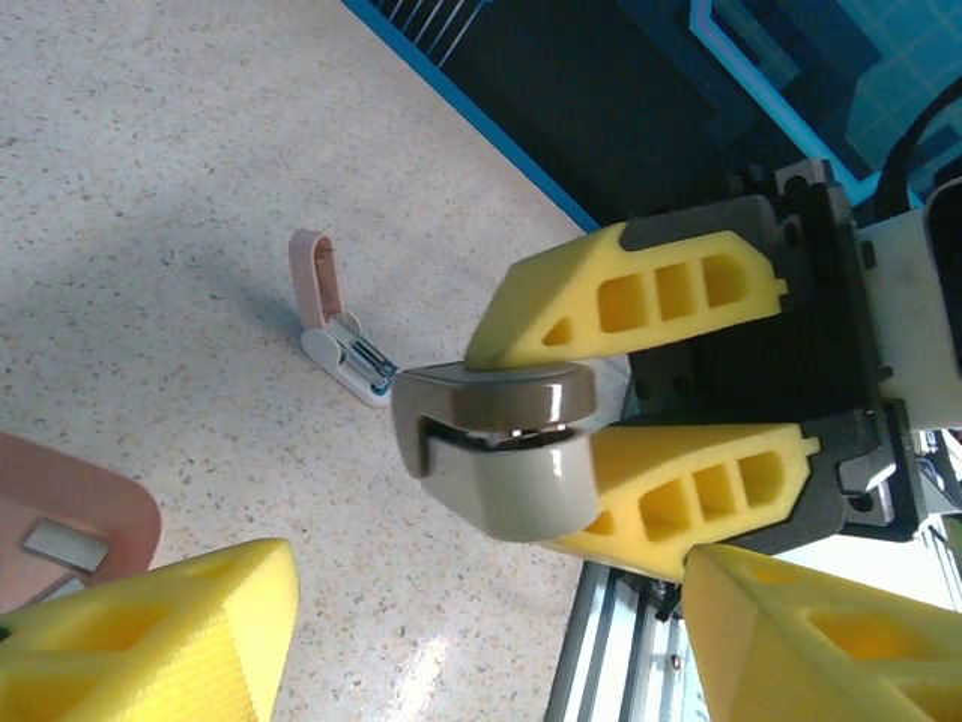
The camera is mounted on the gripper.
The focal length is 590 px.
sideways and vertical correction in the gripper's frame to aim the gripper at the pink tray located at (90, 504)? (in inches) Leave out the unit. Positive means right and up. [-6.3, -3.3]
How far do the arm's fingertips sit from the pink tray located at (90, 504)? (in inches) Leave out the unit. 8.3
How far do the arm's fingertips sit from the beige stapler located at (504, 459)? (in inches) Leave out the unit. 0.7
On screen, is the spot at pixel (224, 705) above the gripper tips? no
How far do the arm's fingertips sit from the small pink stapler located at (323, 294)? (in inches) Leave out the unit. 10.6
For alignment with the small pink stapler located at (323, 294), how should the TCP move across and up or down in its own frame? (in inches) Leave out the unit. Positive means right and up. [-3.8, -1.8]
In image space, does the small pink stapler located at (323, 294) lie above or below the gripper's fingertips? above
